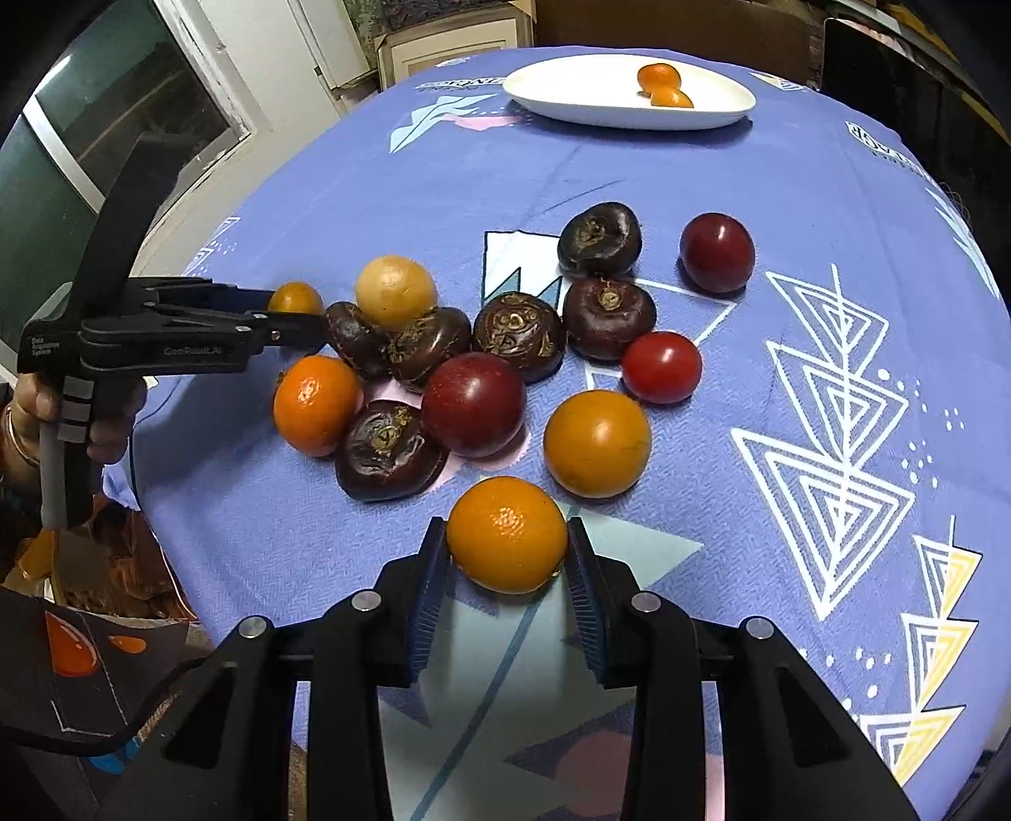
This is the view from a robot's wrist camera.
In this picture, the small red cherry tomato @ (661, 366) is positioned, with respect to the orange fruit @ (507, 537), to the right.
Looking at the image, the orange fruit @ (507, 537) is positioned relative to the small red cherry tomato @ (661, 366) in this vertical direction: down.
